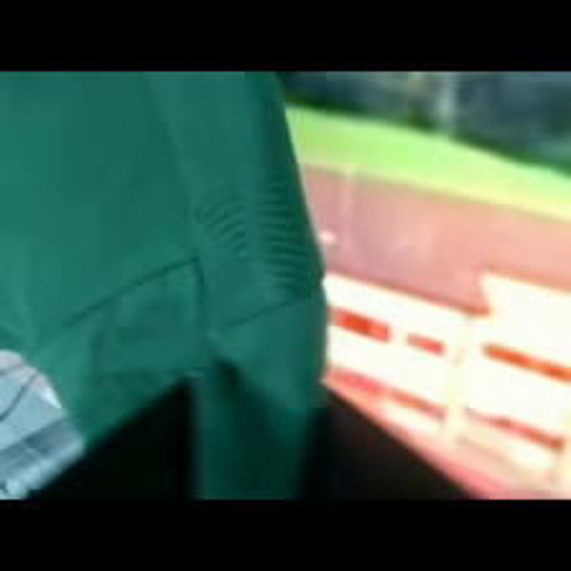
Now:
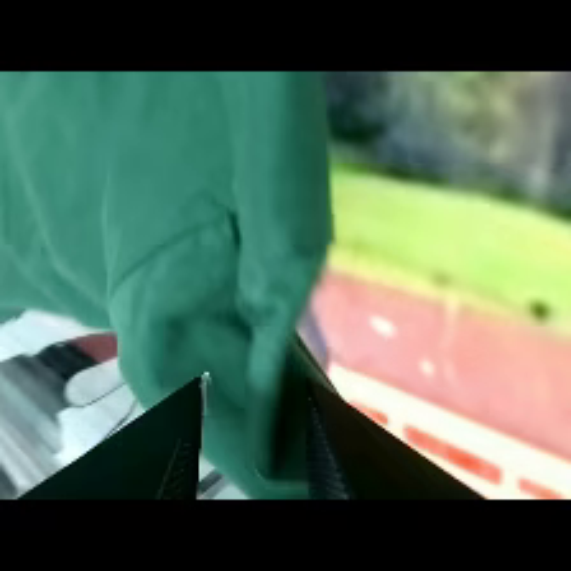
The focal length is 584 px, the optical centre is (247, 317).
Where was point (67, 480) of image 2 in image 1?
on the gripper
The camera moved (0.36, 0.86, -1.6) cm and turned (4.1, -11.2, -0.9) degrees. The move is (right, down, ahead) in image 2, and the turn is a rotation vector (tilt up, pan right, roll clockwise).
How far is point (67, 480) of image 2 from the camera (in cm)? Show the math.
In image 1: it moves with the camera, so can't triangulate
Estimated depth: about 13.4 cm
